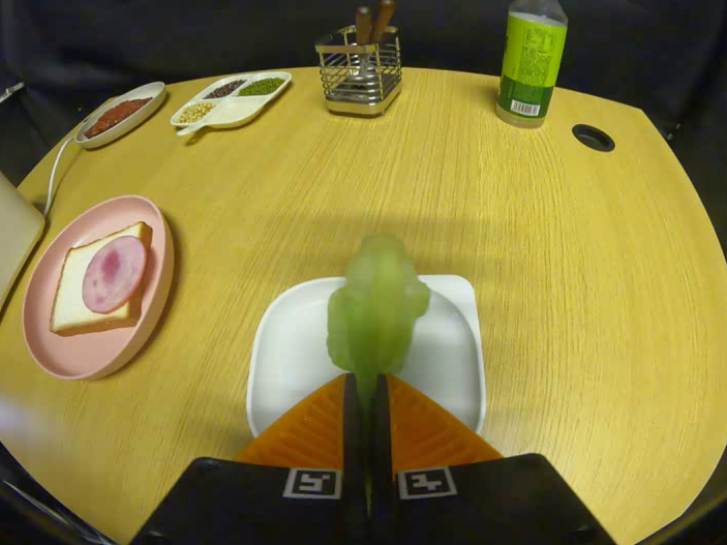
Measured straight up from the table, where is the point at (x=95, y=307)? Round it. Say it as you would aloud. three centimetres
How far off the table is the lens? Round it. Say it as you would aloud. twenty-one centimetres
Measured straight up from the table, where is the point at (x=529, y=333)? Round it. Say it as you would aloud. zero centimetres
